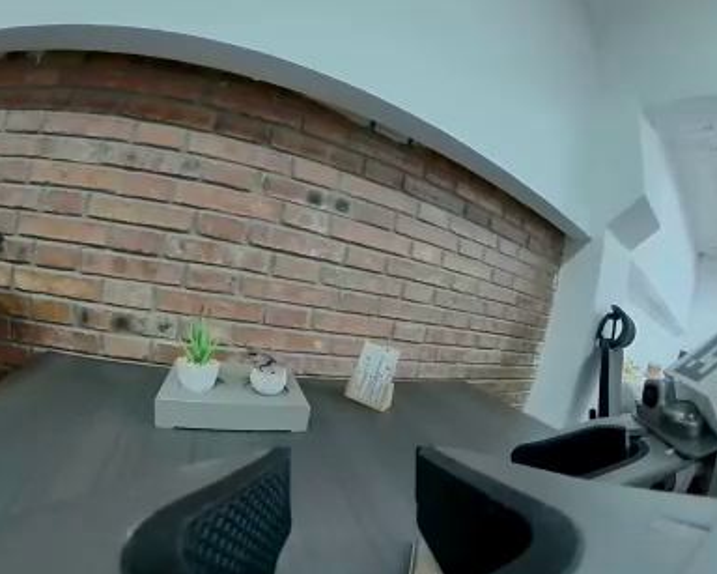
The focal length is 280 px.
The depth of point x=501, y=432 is 0.55 m.
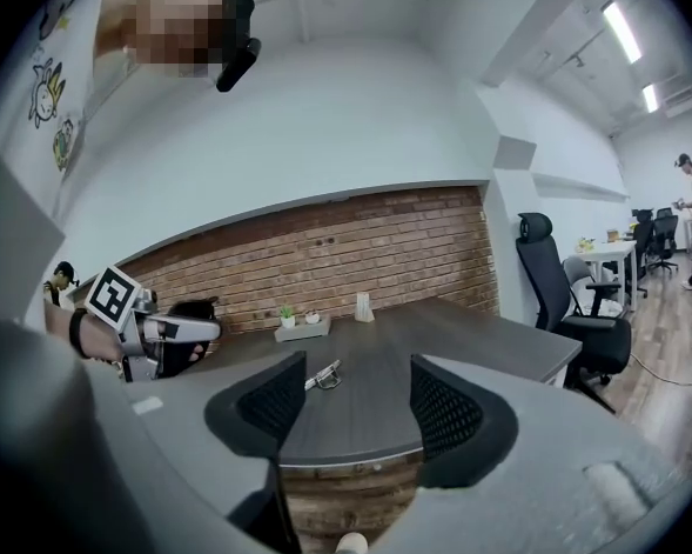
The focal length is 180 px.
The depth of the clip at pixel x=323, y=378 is 0.41 m.
